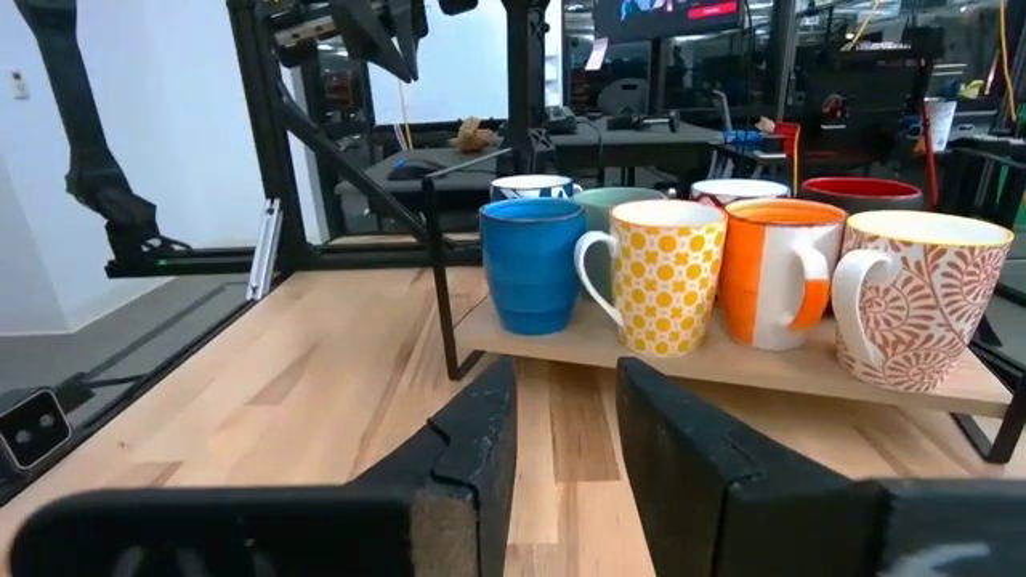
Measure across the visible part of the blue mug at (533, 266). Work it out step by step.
True size ≈ 12.1 cm
Edge pixels: (533, 199), (533, 334)
Size in the image = 334 - 199 = 135 px
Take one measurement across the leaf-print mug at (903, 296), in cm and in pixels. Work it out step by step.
True size ≈ 9.1 cm
Edge pixels: (834, 280), (981, 315)
Size in the image = √((981 - 834)² + (315 - 280)²) = 151 px
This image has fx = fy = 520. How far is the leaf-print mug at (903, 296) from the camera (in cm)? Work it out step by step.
Depth = focal length × true size / size in the image = 520 × 9.1 / 151 = 31.3 cm
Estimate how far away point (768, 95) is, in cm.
312.5
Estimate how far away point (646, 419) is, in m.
0.09
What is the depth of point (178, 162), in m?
3.22
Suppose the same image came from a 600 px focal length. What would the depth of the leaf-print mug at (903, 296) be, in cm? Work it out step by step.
Depth = focal length × true size / size in the image = 600 × 9.1 / 151 = 36.2 cm
